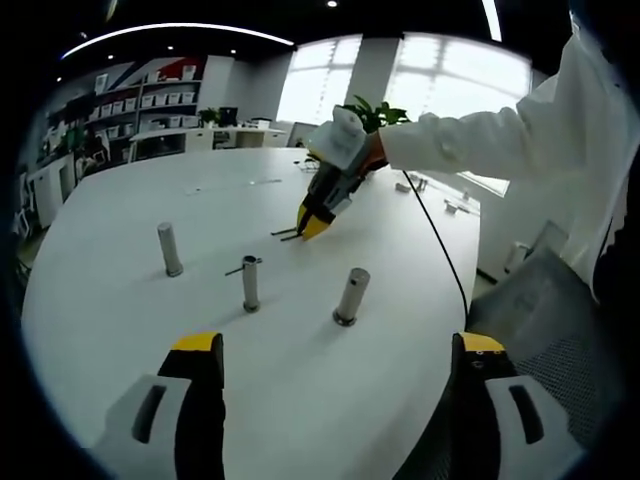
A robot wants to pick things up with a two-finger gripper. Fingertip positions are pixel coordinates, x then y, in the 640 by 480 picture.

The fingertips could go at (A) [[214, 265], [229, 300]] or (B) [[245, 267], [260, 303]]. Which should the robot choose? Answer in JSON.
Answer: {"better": "B", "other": "misses"}

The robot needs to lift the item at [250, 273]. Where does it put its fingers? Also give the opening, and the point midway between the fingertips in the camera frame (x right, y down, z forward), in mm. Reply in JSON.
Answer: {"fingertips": [[223, 281], [282, 286]], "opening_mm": 60, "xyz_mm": [-79, 38, 192]}

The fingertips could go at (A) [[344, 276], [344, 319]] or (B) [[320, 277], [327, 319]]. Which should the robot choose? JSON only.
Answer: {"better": "A", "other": "misses"}

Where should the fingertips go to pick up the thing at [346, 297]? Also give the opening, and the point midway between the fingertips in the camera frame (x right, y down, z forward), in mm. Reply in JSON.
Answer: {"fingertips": [[321, 289], [380, 304]], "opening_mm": 61, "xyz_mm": [17, 53, 208]}

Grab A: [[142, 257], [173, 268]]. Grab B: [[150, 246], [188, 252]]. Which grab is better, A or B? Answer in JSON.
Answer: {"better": "B", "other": "misses"}

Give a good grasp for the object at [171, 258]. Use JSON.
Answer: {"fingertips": [[157, 245], [181, 251]]}

